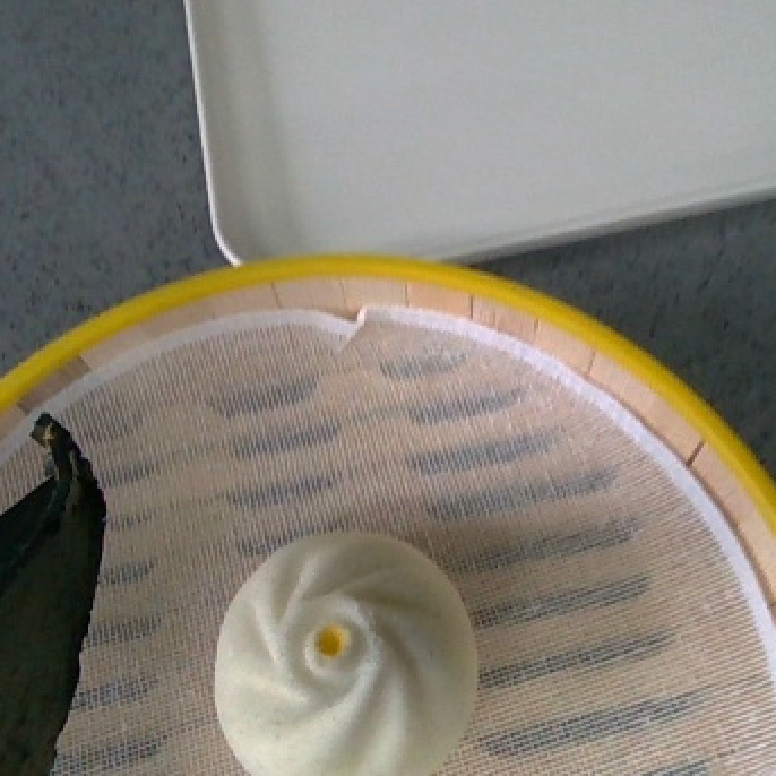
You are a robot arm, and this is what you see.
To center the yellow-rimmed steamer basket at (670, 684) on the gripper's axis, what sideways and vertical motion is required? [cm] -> 6 cm to the right, 11 cm down
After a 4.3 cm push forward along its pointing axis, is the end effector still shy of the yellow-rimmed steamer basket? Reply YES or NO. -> YES
